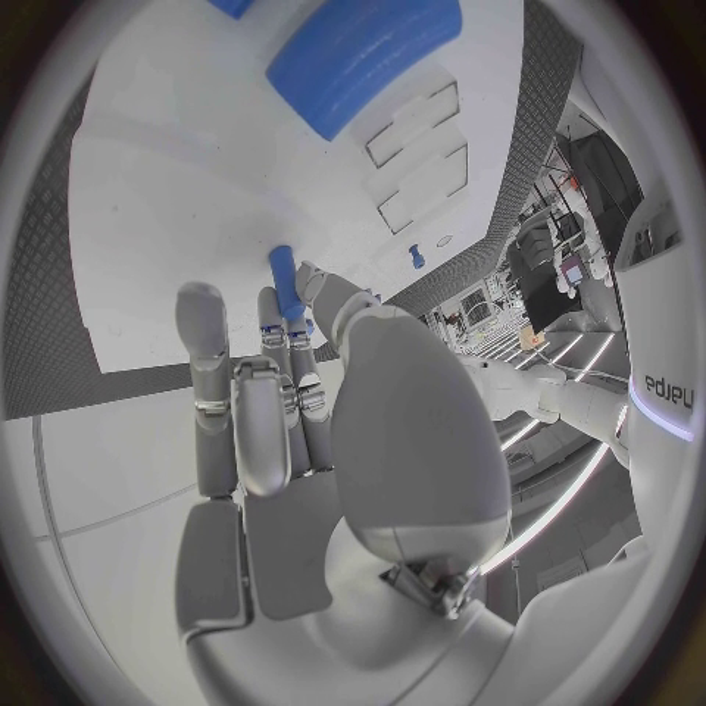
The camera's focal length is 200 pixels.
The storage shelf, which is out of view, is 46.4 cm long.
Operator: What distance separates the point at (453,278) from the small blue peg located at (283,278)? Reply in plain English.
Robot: 45.4 centimeters
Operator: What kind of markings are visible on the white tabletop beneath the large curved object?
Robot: Dark angular outlines
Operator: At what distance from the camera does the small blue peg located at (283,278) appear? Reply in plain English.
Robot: About 12.1 centimeters.
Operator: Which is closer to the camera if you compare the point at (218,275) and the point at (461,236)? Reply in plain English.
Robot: That would be the point at (218,275).
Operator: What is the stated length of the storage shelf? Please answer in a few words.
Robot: 46.4 cm
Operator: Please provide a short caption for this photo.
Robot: Robotic hand reaching over a white table
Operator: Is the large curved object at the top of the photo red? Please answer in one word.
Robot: Blue
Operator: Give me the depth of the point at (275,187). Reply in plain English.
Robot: Around 9.0 centimeters.
